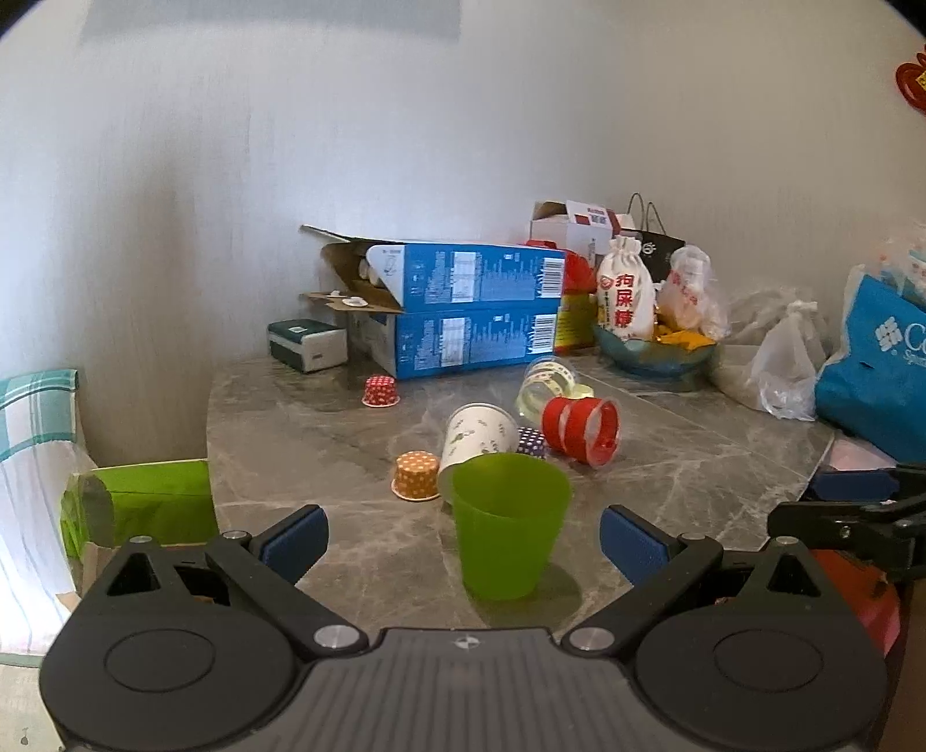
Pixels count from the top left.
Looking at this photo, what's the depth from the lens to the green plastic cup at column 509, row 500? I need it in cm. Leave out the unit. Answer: 29.1
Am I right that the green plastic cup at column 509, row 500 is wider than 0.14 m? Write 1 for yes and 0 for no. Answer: 0
